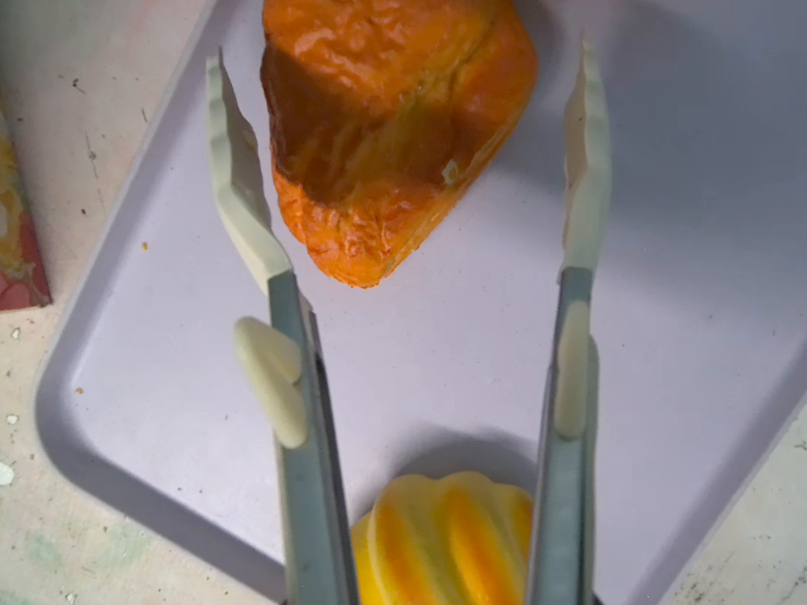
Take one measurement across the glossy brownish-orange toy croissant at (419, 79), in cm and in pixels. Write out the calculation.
Actual size: about 8.8 cm
Edges: (262, 79), (535, 79)
Size in pixels = 535 - 262 = 273 px
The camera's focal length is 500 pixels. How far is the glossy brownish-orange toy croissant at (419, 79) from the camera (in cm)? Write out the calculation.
Distance from the camera = focal length * actual size / size in pixels = 500 * 8.8 / 273 = 16.1 cm
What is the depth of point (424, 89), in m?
0.156
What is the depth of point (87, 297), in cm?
20.0
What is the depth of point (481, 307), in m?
0.206
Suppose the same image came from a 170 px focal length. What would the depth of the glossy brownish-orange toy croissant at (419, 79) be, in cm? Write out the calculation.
Distance from the camera = focal length * actual size / size in pixels = 170 * 8.8 / 273 = 5.5 cm
